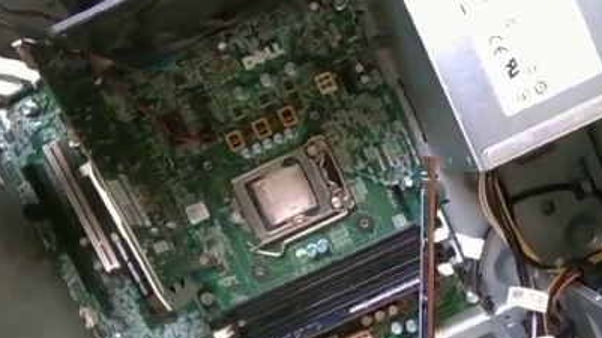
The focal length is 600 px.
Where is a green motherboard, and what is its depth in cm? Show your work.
Pixel: (251, 159)
Edges: (57, 266), (402, 113)
Span in the image = √((402 - 57)² + (266 - 113)²) = 377 px
True span ≈ 24.5 cm
Distance from the camera = focal length · true span / span in the image = 600 · 24.5 / 377 = 39.0 cm
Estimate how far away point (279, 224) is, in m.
0.380
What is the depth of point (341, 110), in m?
0.375
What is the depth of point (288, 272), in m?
0.388
